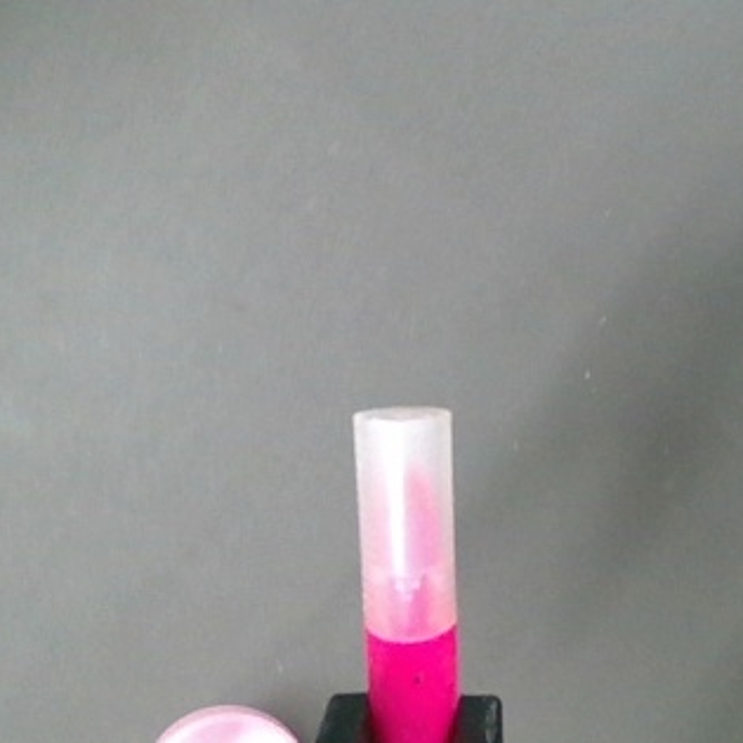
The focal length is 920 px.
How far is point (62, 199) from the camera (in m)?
0.41
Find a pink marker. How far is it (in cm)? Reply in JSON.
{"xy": [402, 444], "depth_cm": 14.2}
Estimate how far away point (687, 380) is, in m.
0.46
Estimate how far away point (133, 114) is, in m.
0.41
